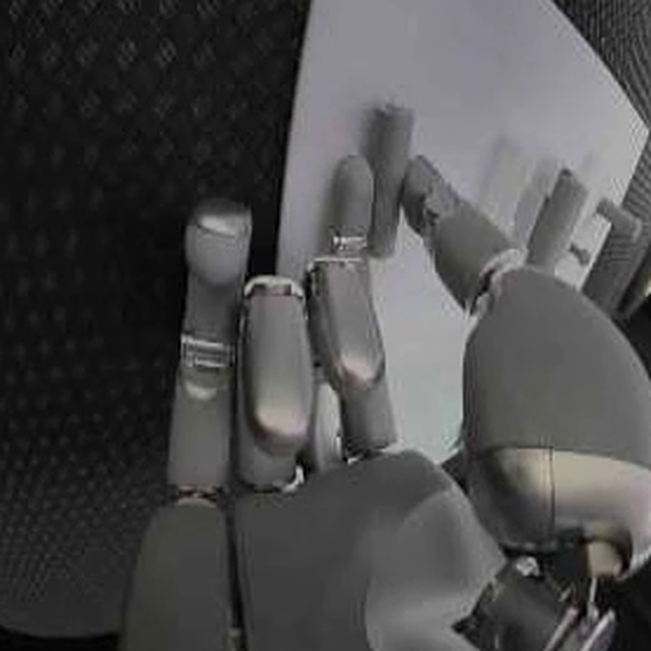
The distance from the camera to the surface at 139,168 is 0.093 m.
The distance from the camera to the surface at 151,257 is 0.111 m.
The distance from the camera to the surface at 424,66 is 0.100 m.
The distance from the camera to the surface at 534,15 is 0.097 m.
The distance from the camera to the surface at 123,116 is 0.082 m.
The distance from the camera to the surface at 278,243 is 0.122 m.
